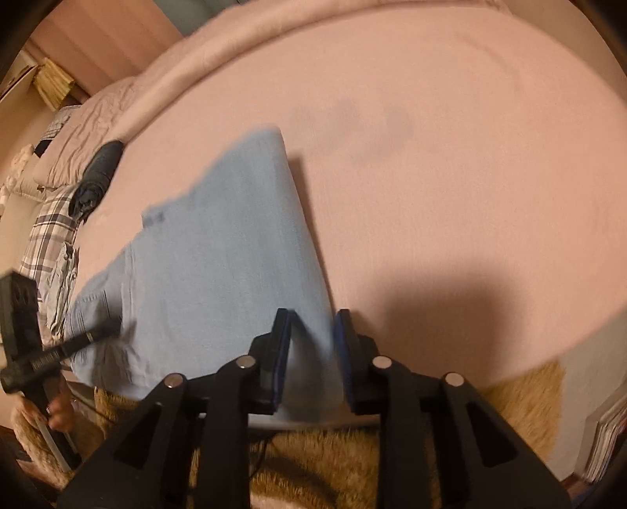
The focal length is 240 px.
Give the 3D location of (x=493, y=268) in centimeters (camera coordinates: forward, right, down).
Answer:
(11.5, 10.7, 0.7)

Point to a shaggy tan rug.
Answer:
(333, 450)

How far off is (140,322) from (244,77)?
1.413 feet

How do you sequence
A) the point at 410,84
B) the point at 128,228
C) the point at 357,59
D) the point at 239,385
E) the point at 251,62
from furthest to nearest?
the point at 251,62 → the point at 128,228 → the point at 357,59 → the point at 410,84 → the point at 239,385

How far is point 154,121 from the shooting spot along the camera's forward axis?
0.48m

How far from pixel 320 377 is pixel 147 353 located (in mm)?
180

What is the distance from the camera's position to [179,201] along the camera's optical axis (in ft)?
0.74

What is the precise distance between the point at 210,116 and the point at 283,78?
0.455ft

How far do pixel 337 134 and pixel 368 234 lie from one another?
10.1 cm

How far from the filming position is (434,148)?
15.4 cm

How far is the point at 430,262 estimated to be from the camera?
0.430ft

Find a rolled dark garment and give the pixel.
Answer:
[98, 176]

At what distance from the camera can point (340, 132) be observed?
0.625 ft

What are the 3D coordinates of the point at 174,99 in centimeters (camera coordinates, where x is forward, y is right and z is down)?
(45.0, -36.3, -41.1)

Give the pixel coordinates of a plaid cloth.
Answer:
(47, 243)

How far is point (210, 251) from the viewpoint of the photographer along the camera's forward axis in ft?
0.61

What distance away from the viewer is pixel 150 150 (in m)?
0.40

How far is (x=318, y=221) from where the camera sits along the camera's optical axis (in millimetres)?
167

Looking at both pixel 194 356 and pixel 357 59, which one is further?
pixel 357 59

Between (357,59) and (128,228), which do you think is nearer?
(357,59)
